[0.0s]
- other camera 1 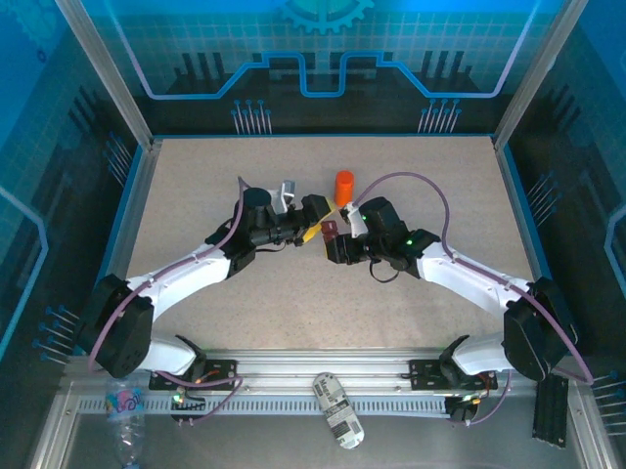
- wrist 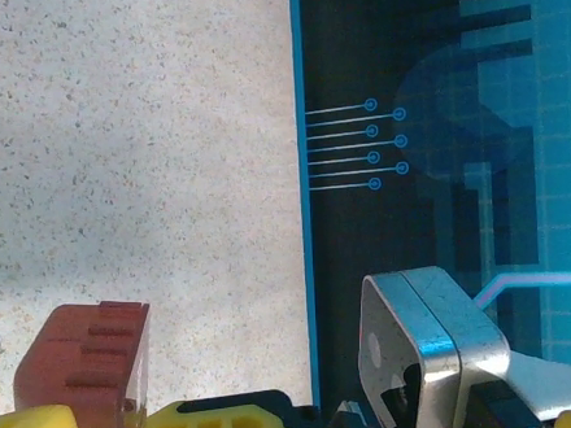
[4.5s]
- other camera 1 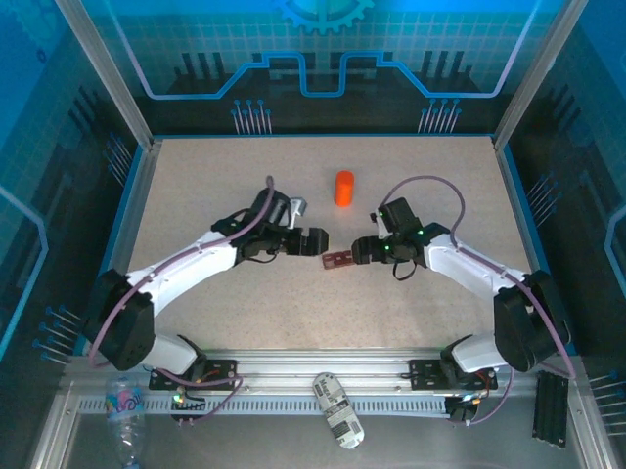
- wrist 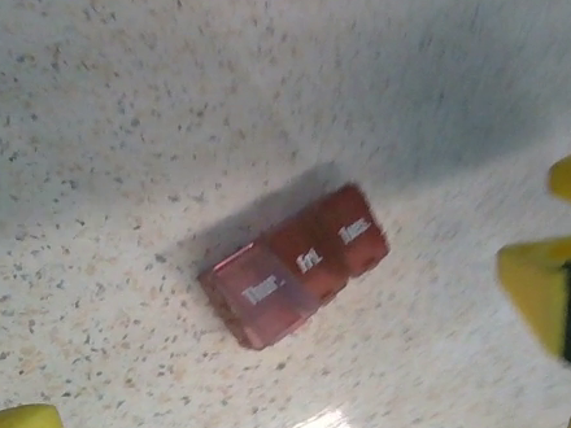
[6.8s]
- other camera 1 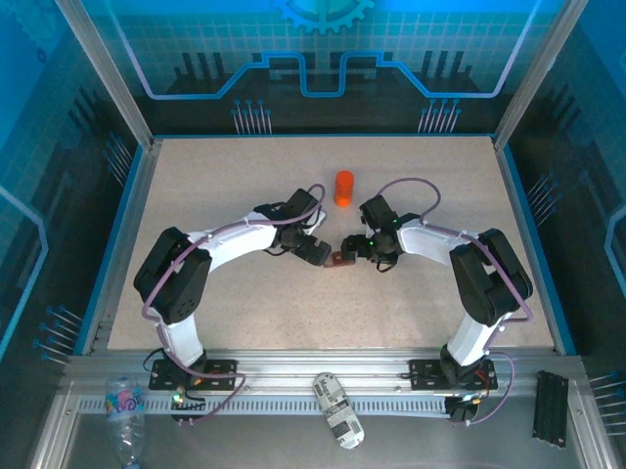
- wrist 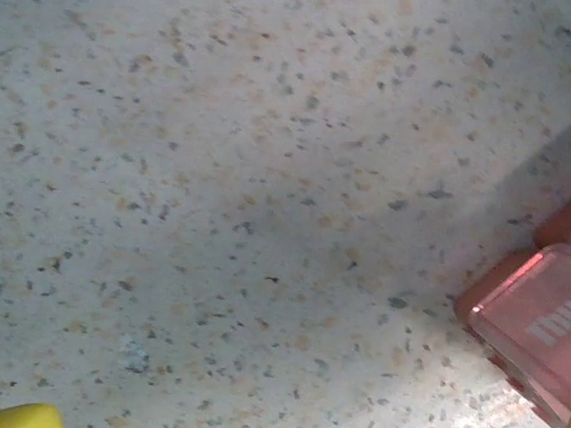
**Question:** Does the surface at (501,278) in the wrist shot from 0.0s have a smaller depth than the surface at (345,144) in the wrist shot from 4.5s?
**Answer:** No.

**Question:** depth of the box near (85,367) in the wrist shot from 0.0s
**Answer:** About 10.0cm.

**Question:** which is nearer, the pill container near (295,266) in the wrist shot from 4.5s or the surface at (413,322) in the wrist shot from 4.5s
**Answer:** The pill container near (295,266) in the wrist shot from 4.5s.

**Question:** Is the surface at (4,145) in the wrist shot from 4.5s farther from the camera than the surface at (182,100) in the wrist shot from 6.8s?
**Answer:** Yes.

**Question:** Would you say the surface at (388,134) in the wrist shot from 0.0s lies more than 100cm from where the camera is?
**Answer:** No.

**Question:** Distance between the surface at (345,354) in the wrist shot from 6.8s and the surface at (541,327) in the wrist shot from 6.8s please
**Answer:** About 5.0cm.

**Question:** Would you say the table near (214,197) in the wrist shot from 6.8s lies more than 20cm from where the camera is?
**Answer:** No.

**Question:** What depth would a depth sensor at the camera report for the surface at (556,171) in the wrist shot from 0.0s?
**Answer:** About 61.5cm.

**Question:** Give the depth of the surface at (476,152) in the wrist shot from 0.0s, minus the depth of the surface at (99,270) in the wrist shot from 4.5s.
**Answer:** 44.9cm.

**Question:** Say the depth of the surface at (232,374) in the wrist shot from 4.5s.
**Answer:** About 22.1cm.

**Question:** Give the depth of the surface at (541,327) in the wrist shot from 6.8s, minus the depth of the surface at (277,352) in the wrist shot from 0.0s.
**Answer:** -47.3cm.

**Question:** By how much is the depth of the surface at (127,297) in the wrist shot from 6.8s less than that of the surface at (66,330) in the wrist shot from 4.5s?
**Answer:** 5.9cm.

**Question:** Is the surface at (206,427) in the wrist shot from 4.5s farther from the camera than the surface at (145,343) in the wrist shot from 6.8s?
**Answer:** Yes.

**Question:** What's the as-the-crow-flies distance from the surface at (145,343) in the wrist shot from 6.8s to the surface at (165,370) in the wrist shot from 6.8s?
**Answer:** About 0.9cm.

